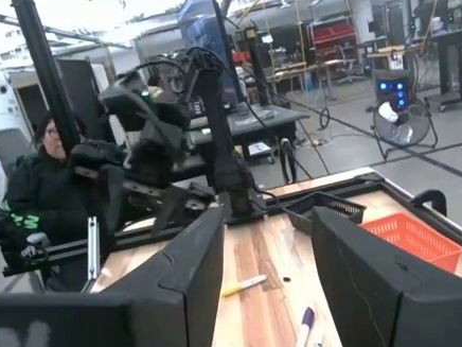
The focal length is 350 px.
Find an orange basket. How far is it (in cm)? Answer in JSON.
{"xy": [396, 227], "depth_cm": 65.3}
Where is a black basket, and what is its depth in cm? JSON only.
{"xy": [292, 208], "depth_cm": 81.2}
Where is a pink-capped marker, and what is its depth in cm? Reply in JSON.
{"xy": [309, 315], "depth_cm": 52.4}
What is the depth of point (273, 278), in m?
0.64
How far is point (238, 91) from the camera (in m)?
1.18
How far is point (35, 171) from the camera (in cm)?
145.0
